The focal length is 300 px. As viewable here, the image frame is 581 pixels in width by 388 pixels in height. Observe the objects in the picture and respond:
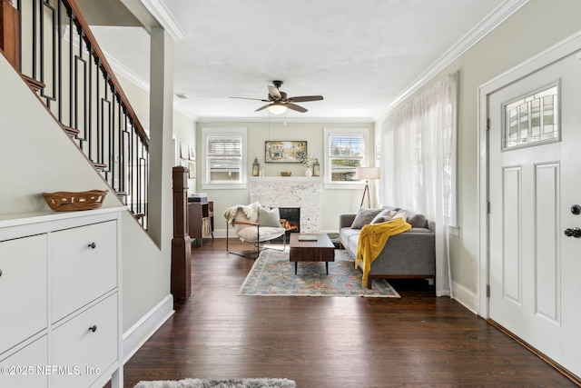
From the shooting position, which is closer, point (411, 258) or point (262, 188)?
point (411, 258)

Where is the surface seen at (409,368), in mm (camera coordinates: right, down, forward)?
(793, 1157, 1992)

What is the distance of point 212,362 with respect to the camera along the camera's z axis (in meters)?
2.06

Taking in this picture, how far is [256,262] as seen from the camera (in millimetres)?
4664

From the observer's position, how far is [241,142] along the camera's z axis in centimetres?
695

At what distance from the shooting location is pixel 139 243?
2.37 metres

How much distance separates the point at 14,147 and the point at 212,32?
218 centimetres

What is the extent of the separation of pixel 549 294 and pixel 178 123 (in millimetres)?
5925

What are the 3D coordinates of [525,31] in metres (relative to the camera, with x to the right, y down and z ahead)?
(1.81, -1.26, 2.32)

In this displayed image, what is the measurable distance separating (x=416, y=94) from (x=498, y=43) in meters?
1.87

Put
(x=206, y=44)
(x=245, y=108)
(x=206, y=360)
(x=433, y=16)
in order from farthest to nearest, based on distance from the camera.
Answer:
1. (x=245, y=108)
2. (x=206, y=44)
3. (x=433, y=16)
4. (x=206, y=360)

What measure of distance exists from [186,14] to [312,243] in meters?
2.99

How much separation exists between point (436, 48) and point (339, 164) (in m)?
3.83

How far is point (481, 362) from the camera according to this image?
6.80 ft

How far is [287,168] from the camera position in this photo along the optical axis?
699 centimetres

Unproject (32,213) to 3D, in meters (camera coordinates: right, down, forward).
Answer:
(-1.12, 0.08, 1.30)

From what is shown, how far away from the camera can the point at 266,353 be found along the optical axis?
7.10 feet

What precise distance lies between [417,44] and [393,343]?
2932mm

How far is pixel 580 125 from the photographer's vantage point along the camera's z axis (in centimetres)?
187

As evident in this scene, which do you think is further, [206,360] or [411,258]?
[411,258]

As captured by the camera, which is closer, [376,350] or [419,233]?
[376,350]

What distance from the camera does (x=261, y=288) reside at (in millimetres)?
3506

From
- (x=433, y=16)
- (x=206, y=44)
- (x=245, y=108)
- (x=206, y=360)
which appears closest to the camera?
(x=206, y=360)
